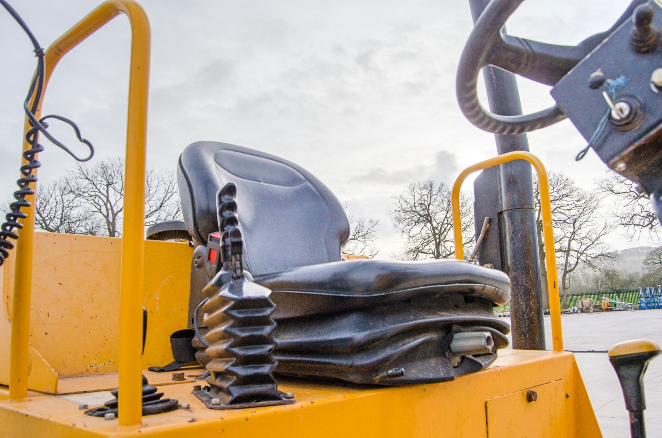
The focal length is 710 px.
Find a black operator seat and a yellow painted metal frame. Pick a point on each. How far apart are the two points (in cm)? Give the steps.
Black operator seat: pixel (336, 289), depth ≈ 118.3 cm
Yellow painted metal frame: pixel (546, 229), depth ≈ 180.1 cm
Gap in the image plane ≈ 54.7 cm
Depth gap = 180.1 - 118.3 = 61.8 cm
Distance = √(gap in the image plane² + depth gap²) = √(54.7² + 61.8²) = 82.5 cm
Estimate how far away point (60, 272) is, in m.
1.635
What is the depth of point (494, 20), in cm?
107.0
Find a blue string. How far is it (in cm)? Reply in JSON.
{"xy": [605, 117], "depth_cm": 92.4}
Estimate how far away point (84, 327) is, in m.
1.654
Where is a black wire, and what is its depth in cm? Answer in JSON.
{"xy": [197, 323], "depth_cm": 127.9}
